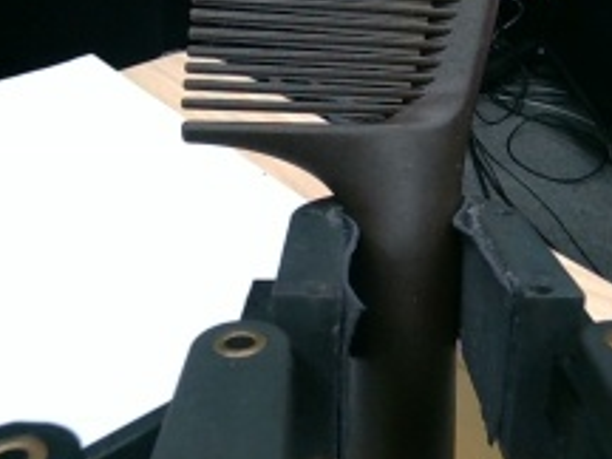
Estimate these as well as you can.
Operator: Is distance camera to the comb at 375,43 smaller than 8 inches?
Robot: yes
Operator: please estimate depth for the spot at pixel 120,318
Robot: The spot at pixel 120,318 sits about 11.4 inches away.
Operator: i need the depth for the spot at pixel 525,18
Robot: It's roughly 73.4 inches from the lens.
Operator: What's the range from the camera to the spot at pixel 43,205?
Robot: Approximately 13.6 inches.
Operator: Range to the spot at pixel 454,228?
Robot: Its depth is about 3.8 inches.
Operator: Would you say the spot at pixel 517,434 sits under 1 inch away from the camera?
Robot: no
Operator: How far off is the spot at pixel 276,341 from whoever took this picture?
Robot: 2.8 inches or so.
Operator: Tell me how far into the scene the spot at pixel 378,321 sits, measured from the camera.
Robot: Looks like 3.8 inches.
